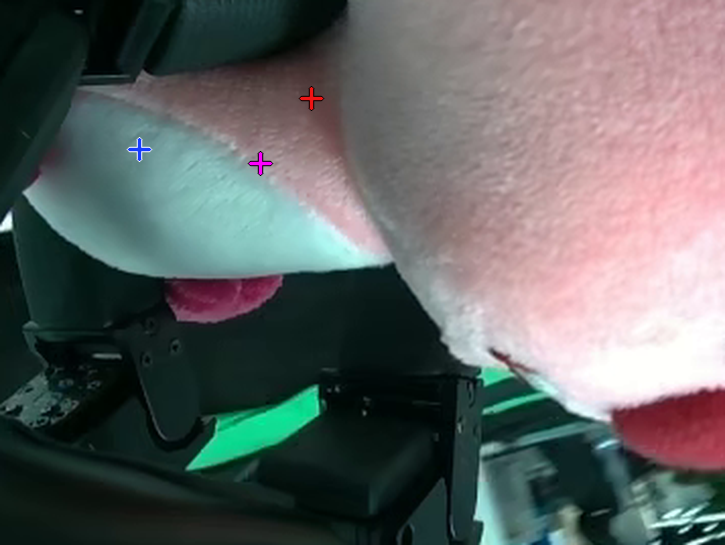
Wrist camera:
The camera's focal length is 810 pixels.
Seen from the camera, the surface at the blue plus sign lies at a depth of 9 centimeters.
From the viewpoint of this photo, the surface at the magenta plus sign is 9 centimeters away.
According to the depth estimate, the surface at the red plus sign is 8 centimeters from the camera.
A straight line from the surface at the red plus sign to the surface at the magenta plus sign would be 1 centimeter long.
